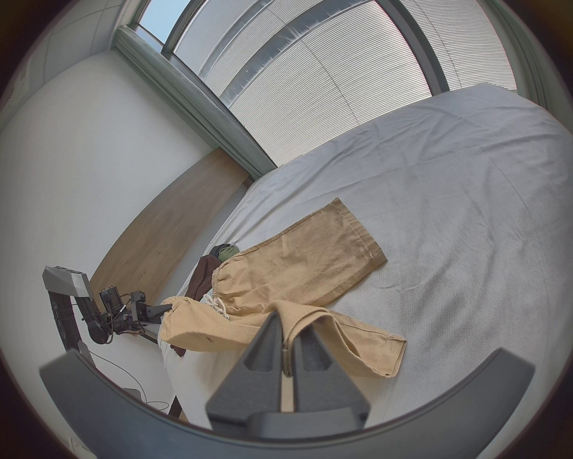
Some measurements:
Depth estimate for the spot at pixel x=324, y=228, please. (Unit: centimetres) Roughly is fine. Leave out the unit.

37

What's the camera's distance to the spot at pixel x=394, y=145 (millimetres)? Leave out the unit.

415

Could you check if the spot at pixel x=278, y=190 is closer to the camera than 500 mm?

No.

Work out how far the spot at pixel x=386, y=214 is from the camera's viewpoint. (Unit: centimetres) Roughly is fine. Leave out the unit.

28

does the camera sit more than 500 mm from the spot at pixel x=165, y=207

Yes.

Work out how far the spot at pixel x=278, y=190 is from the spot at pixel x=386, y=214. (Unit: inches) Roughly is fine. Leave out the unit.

24

